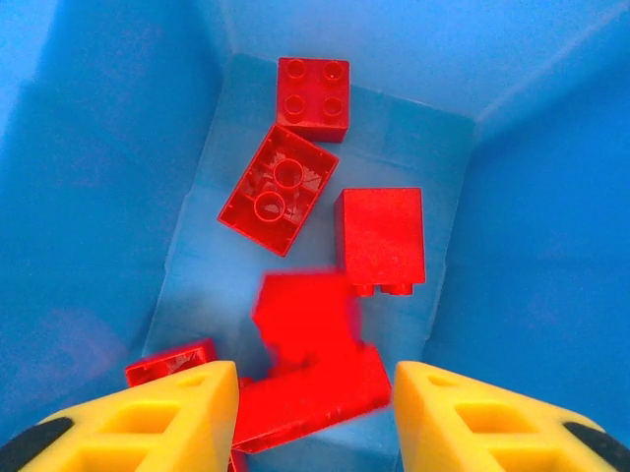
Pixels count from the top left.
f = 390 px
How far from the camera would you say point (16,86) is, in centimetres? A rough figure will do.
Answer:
7 cm
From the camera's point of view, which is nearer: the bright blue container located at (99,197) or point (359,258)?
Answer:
the bright blue container located at (99,197)
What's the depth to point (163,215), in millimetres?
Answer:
159 mm
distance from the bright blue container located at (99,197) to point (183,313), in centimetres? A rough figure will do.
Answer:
8 cm
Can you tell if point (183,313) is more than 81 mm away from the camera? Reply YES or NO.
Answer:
YES
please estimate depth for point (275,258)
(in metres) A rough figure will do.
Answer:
0.18 m
